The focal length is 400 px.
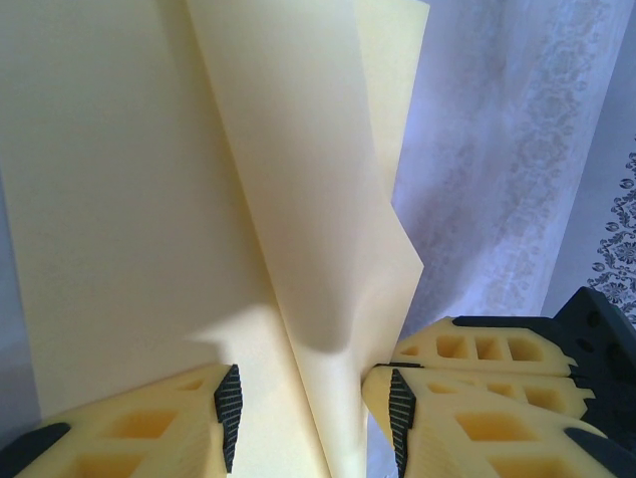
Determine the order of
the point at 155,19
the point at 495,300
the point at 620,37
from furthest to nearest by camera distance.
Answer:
the point at 620,37, the point at 495,300, the point at 155,19

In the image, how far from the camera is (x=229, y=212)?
0.274ft

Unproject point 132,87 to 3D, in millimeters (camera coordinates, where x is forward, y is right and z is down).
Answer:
(62, -29, -24)

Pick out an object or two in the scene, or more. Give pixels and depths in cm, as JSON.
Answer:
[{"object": "paper", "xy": [128, 198], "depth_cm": 6.6}]

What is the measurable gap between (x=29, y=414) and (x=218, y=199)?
0.160 feet

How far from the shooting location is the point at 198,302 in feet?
0.27

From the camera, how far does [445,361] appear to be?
0.433ft

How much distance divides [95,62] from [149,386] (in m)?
0.06

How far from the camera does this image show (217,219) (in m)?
0.08

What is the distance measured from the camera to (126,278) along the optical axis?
0.07 metres

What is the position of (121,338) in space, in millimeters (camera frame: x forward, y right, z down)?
(72, -36, 18)

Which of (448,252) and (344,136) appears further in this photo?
(448,252)

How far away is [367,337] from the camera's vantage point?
0.13m

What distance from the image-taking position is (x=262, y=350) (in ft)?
0.34

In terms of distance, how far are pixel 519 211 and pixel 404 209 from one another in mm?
179

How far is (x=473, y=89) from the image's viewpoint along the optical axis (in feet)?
0.54

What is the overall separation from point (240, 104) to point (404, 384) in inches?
2.66

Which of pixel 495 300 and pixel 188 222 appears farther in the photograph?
pixel 495 300
